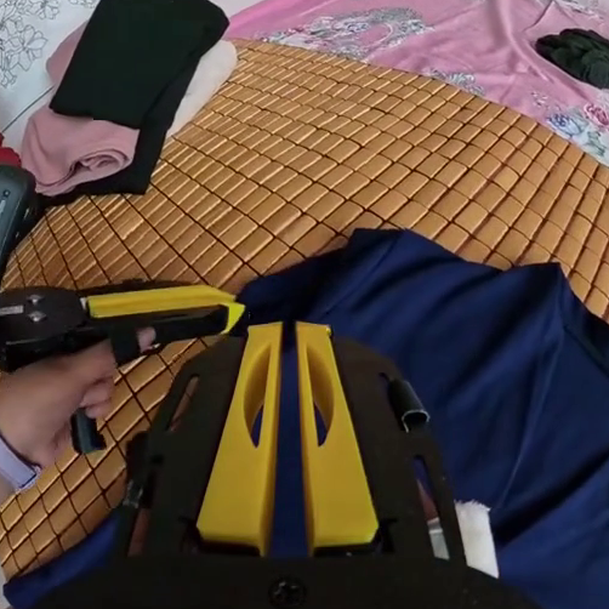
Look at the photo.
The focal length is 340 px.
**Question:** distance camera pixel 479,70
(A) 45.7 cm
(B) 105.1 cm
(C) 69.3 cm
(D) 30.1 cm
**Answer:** A

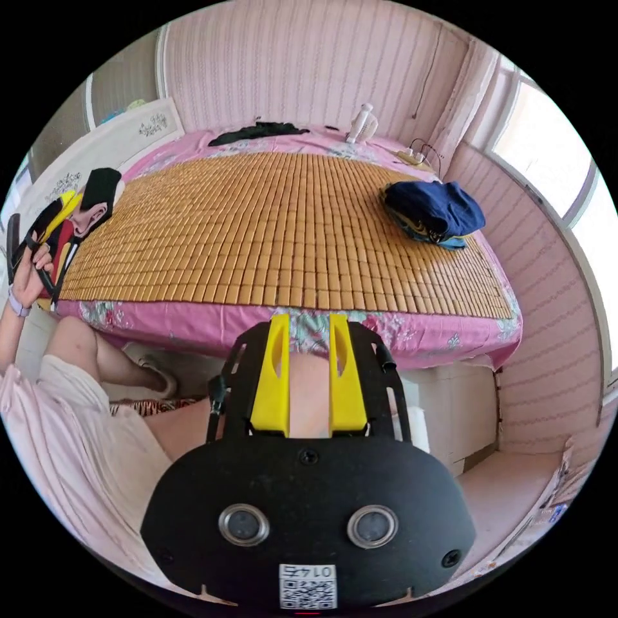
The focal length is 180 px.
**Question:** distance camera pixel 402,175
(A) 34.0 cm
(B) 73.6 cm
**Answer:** B

